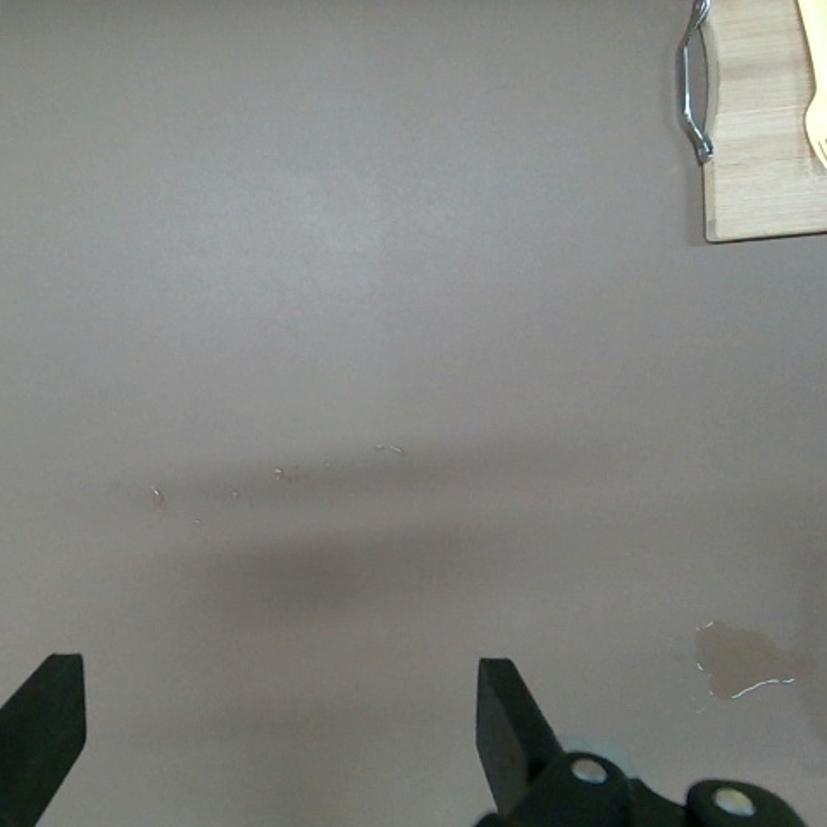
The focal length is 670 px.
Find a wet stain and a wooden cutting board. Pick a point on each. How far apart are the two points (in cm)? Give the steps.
Wet stain: pixel (743, 662), depth ≈ 56.1 cm
Wooden cutting board: pixel (765, 185), depth ≈ 50.5 cm
Offset across the image ≈ 38.5 cm
Depth offset = 56.1 − 50.5 = 5.6 cm
Distance = √(offset across the image² + depth offset²) = √(38.5² + 5.6²) = 38.9 cm
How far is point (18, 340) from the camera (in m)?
0.539
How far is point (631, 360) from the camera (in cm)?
53.0
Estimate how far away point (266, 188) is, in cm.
51.8
